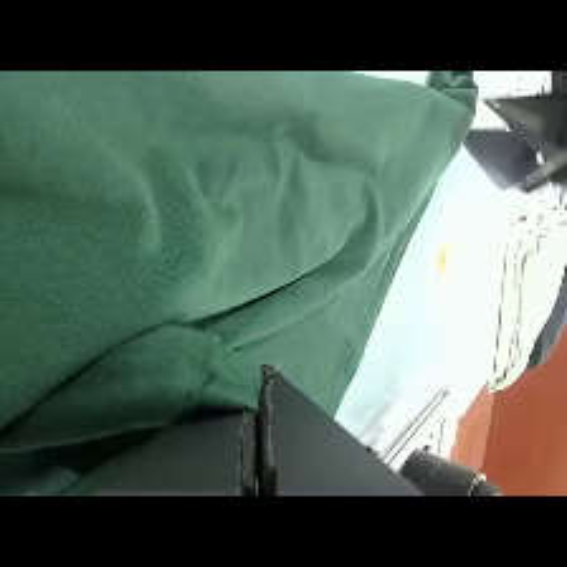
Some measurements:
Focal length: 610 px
- range to pixel (x=406, y=454): 632mm.
- range to pixel (x=360, y=418): 485mm.
